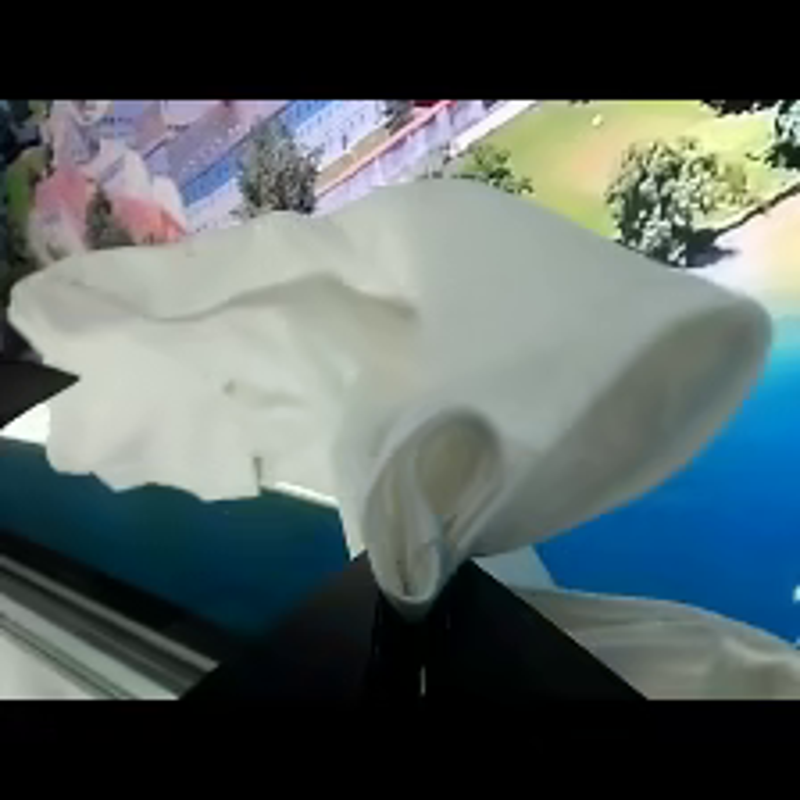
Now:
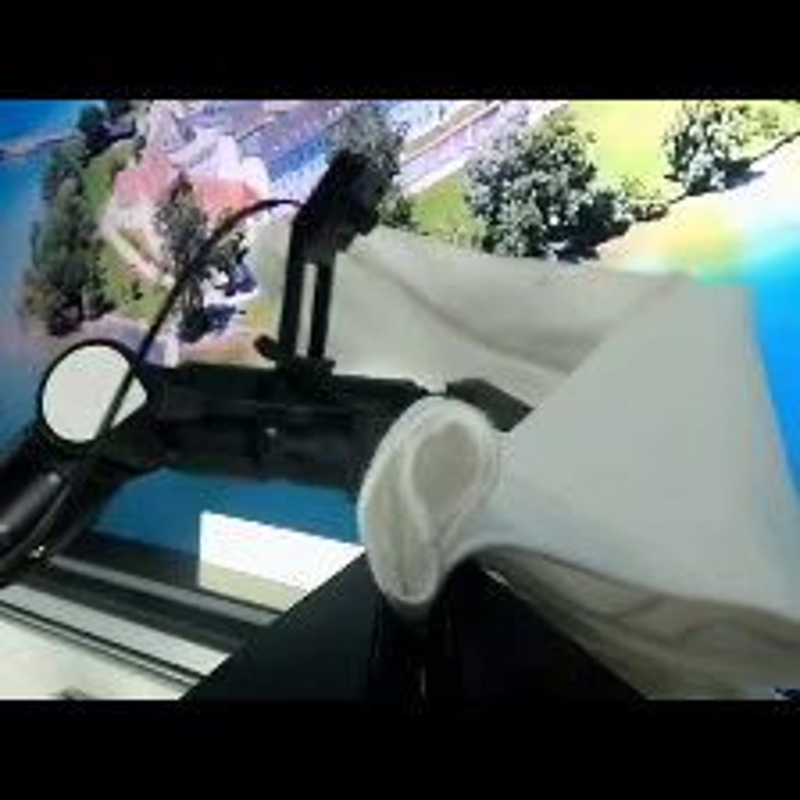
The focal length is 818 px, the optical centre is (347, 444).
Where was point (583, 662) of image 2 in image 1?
on the gripper
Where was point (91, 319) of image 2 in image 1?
hidden
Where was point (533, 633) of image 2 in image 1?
on the gripper
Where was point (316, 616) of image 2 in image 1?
on the gripper
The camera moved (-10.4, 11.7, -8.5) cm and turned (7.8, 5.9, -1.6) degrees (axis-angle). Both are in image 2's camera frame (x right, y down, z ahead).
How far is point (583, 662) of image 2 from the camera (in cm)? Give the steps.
Match in image 1: it moves with the camera, so can't triangulate
Depth ≈ 11.0 cm
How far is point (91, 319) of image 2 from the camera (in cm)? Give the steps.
Match in image 1: hidden, so can't triangulate
Depth ≈ 76.8 cm
